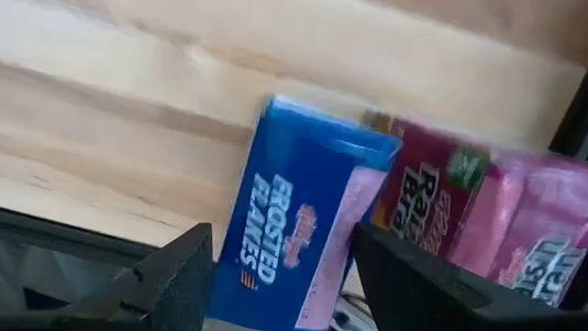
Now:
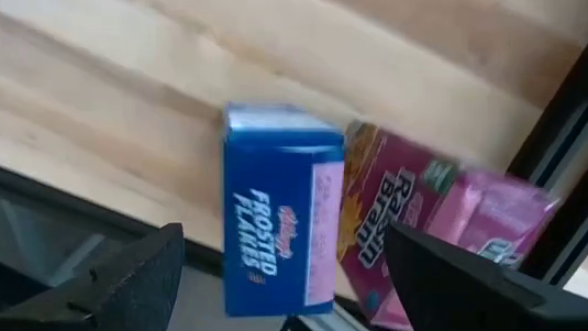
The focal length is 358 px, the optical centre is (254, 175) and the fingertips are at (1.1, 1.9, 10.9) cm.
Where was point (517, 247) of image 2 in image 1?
[578, 243]
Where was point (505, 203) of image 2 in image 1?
[554, 192]
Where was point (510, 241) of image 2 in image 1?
[568, 236]
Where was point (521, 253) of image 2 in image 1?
[585, 249]
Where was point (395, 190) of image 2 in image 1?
[419, 189]
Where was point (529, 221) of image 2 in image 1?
out of view
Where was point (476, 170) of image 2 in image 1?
[512, 156]
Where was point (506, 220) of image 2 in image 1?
[558, 212]
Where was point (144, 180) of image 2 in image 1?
[154, 206]
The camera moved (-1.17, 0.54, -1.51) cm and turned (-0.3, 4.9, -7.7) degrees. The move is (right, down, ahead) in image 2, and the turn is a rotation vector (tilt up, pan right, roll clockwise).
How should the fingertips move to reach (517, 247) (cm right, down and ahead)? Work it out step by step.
In image 1: (578, 243)
Lens distortion: small
Without the rotation = (578, 243) rotated by (0.3, -4.9, 7.7) degrees = (515, 274)
Parallax in y = 274 - 247 = 27 px
Pixels from centre = 274 - 175 = 99 px
Depth = (focal length * move down - pixels from centre * move ahead) / parallax = (358 * 0.54 - 99 * (-1.51)) / 27 = (193.32 - (-149.49)) / 27 = 342.81 / 27 = 12.7 cm
Right of the camera = (x - centre x) * depth / focal length = (517 - 254) * 12.7 / 358 = 9.3 cm
Down from the camera = (y - centre y) * depth / focal length = (247 - 175) * 12.7 / 358 = 2.6 cm
From the fingertips = (right, down, depth) - fingertips = (9.3, 2.6, 12.7) - (1.1, 1.9, 10.9) = (8.2, 0.7, 1.8) cm
Would closing now pinch that exact spot? no
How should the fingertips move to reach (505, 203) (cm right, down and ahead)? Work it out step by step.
In image 1: (554, 192)
Lens distortion: small
Without the rotation = (554, 192) rotated by (0.3, -4.9, 7.7) degrees = (501, 225)
Parallax in y = 225 - 203 = 22 px
Pixels from centre = 225 - 175 = 50 px
Depth = (focal length * move down - pixels from centre * move ahead) / parallax = (358 * 0.54 - 50 * (-1.51)) / 22 = (193.32 - (-75.5)) / 22 = 268.82 / 22 = 12.2 cm
Right of the camera = (x - centre x) * depth / focal length = (505 - 254) * 12.2 / 358 = 8.6 cm
Down from the camera = (y - centre y) * depth / focal length = (203 - 175) * 12.2 / 358 = 1.0 cm
From the fingertips = (right, down, depth) - fingertips = (8.6, 1.0, 12.2) - (1.1, 1.9, 10.9) = (7.5, -0.9, 1.3) cm
Would closing now pinch that exact spot? no
